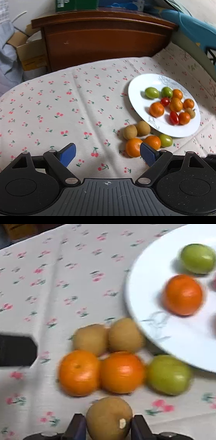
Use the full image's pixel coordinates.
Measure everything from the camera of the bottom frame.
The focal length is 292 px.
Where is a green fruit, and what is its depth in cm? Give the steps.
Location: (168, 374)
Edges: (147, 365), (189, 388)
Size in the image = √((189 - 147)² + (388 - 365)²) = 48 px
Physical size ≈ 3.1 cm
Distance from the camera = focal length · physical size / size in the image = 292 · 3.1 / 48 = 18.9 cm
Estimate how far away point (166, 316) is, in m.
0.220
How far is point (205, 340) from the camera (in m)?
0.198
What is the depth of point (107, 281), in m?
0.288
